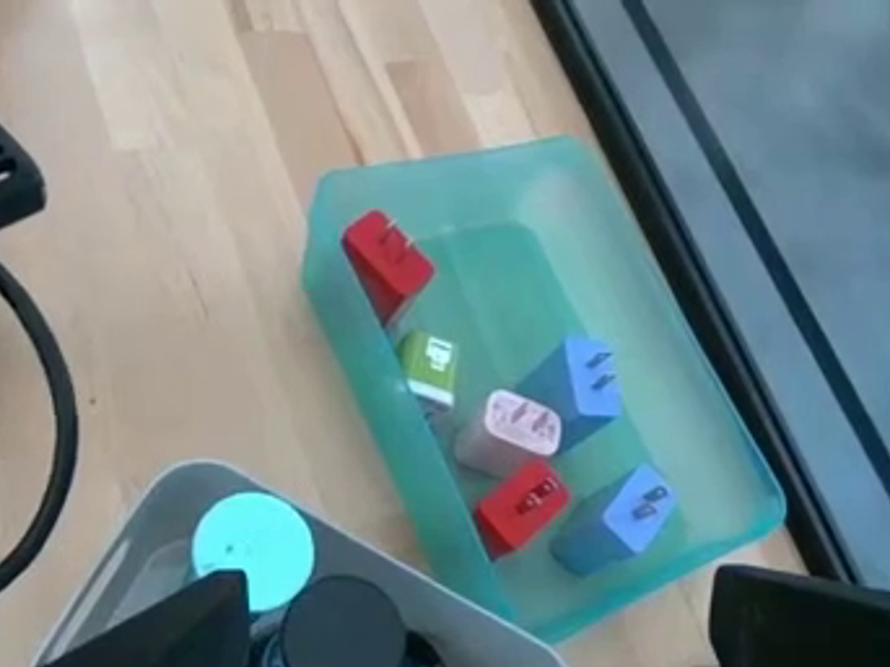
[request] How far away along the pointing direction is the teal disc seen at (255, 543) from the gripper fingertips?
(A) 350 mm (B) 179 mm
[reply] B
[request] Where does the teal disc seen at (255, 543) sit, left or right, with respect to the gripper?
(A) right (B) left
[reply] B
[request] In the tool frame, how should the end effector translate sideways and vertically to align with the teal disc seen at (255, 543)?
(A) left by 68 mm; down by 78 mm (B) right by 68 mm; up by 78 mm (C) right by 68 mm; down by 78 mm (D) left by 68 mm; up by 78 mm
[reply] A
